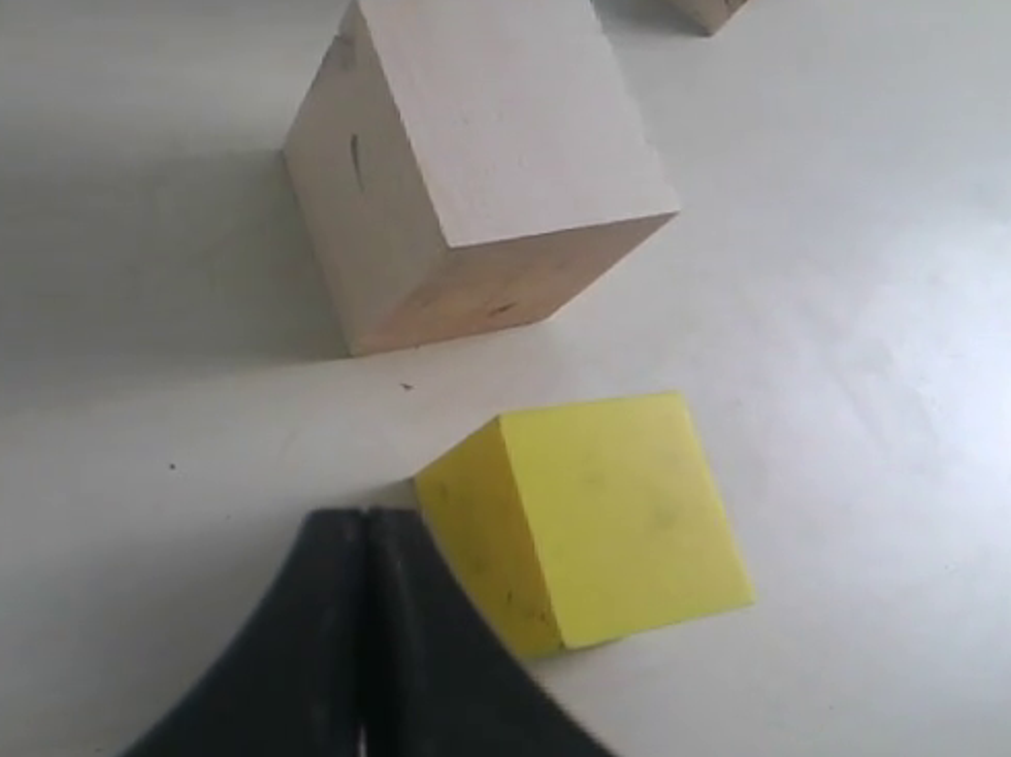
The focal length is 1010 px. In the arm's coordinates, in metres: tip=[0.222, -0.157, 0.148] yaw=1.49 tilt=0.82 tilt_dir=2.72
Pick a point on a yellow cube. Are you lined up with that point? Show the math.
Yellow cube: at (576, 516)
Where the gripper would land if it went straight down: (147, 677)
Offset right in the picture ≈ 0.096 m
Offset up in the picture ≈ 0.037 m
Picture right, in the arm's axes = (cos(yaw), sin(yaw)) = (cos(1.49), sin(1.49)) = (0.081, 0.997)
Picture up, in the arm's axes = (-sin(yaw), cos(yaw)) = (-0.997, 0.081)
Move = offset right × picture right + offset up × picture up = 0.096 × (0.081, 0.997) + 0.037 × (-0.997, 0.081) = (-0.029, 0.099) m
New position = tip + move = (0.222, -0.157) + (-0.029, 0.099) = (0.193, -0.058) m
Length of the move = √((-0.029)² + 0.099²) = 0.103 m
Lined up (within 0.02 m)? 0.103 ≥ 0.02, so no
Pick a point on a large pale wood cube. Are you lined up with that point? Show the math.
Large pale wood cube: at (475, 166)
Where the gripper would land if it went straight down: (147, 677)
Offset right in the picture ≈ 0.065 m
Offset up in the picture ≈ 0.126 m
Picture right, in the arm's axes = (cos(yaw), sin(yaw)) = (cos(1.49), sin(1.49)) = (0.081, 0.997)
Picture up, in the arm's axes = (-sin(yaw), cos(yaw)) = (-0.997, 0.081)
Move = offset right × picture right + offset up × picture up = 0.065 × (0.081, 0.997) + 0.126 × (-0.997, 0.081) = (-0.120, 0.075) m
New position = tip + move = (0.222, -0.157) + (-0.120, 0.075) = (0.102, -0.082) m
Length of the move = √((-0.120)² + 0.075²) = 0.142 m
Lined up (within 0.02 m)? 0.142 ≥ 0.02, so no
